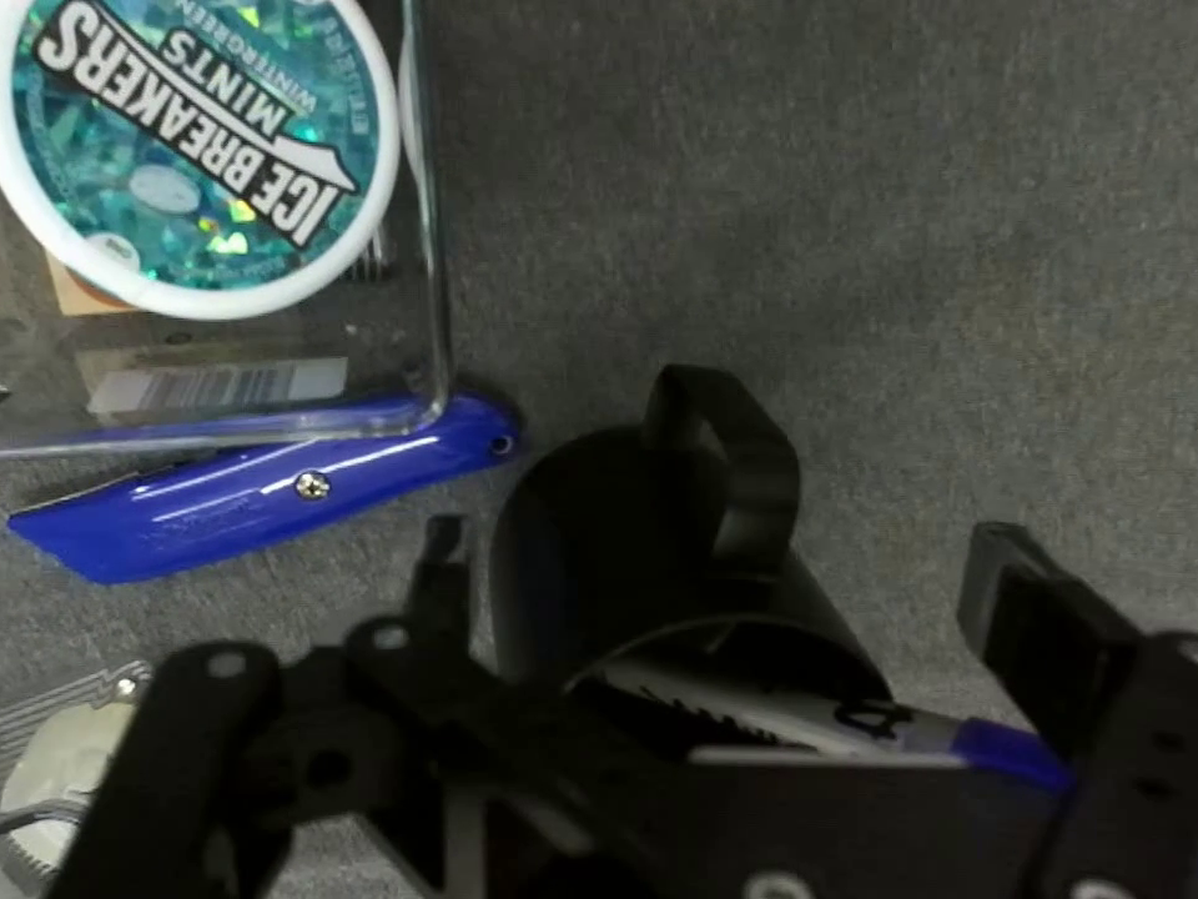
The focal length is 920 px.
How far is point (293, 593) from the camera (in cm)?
28.6
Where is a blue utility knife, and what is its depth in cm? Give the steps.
Location: (257, 495)
Edge pixels: (48, 553), (519, 429)
Apparent size = √((519 − 48)² + (553 − 429)²) = 487 px
Physical size ≈ 13.7 cm
Distance = focal length × physical size ÷ apparent size = 920 × 13.7 ÷ 487 = 25.9 cm
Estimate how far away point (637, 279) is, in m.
0.254
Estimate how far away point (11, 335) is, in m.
0.239
